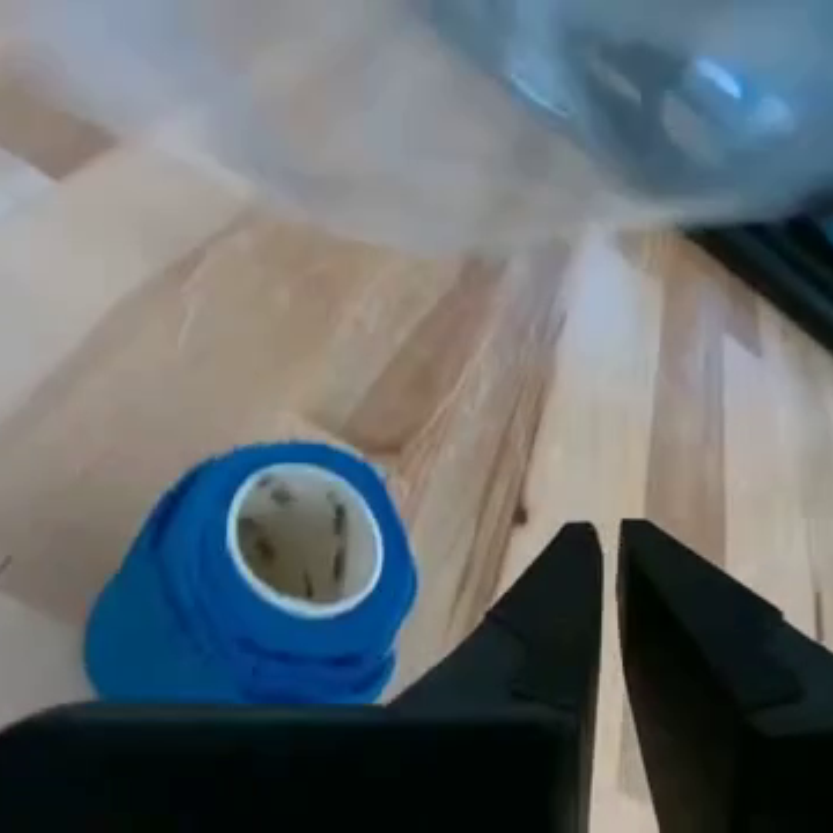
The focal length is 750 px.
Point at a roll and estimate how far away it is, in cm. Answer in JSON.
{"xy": [257, 600], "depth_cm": 12.5}
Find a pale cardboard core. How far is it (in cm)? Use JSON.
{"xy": [304, 528], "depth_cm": 14.9}
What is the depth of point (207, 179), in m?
0.25
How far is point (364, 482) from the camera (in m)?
0.15
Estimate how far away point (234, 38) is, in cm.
30.5
